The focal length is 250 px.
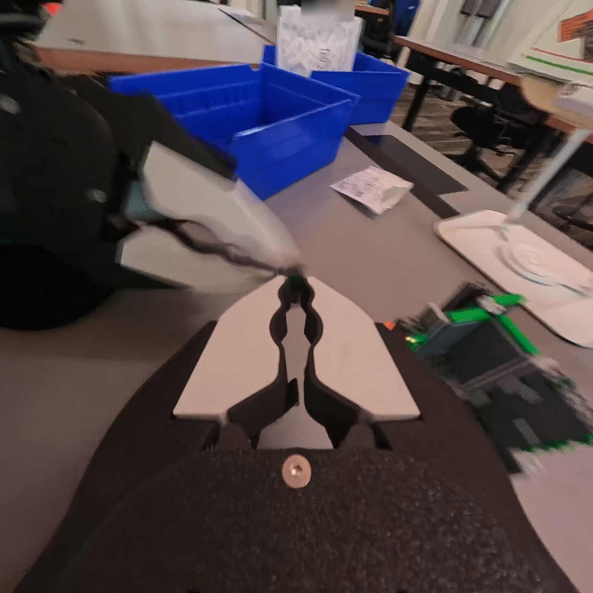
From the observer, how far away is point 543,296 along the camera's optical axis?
307 mm

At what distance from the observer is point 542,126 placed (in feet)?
4.446

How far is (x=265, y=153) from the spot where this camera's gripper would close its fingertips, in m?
0.228

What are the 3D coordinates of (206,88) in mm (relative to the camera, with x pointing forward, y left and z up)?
(400, 145, 334)

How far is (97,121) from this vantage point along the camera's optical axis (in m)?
0.108

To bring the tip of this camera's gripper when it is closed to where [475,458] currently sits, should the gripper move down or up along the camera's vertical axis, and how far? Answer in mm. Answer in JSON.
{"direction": "down", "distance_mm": 44}

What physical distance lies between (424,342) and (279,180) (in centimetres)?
29.5

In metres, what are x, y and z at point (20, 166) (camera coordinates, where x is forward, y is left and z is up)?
(0.111, 0.123, 0.058)

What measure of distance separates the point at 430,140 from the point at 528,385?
3.365 m

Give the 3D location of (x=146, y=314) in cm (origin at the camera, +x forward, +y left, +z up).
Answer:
(22.8, 13.8, -1.6)

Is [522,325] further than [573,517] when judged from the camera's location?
Yes

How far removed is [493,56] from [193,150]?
252.3 centimetres

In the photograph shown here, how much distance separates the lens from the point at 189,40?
2.215 feet

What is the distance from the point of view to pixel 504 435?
18.4cm

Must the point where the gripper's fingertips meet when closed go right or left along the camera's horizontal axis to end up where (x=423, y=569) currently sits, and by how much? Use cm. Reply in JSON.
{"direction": "right", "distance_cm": 1.9}

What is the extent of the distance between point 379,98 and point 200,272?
2.235 feet

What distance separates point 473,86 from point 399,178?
172.8cm

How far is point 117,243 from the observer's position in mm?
133

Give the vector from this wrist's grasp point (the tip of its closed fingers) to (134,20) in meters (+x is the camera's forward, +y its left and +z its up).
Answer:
(0.604, 0.486, 0.822)

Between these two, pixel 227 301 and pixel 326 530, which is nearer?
pixel 326 530

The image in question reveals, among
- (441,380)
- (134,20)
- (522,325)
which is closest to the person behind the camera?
(441,380)

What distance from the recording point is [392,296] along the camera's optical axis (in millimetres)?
281

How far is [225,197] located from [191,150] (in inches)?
0.99

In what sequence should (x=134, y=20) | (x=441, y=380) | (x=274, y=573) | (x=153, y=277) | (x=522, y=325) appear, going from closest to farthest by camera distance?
1. (x=274, y=573)
2. (x=441, y=380)
3. (x=153, y=277)
4. (x=522, y=325)
5. (x=134, y=20)

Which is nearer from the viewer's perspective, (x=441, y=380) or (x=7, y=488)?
(x=441, y=380)

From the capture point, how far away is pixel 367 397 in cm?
6.8

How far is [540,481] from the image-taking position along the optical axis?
0.609 feet
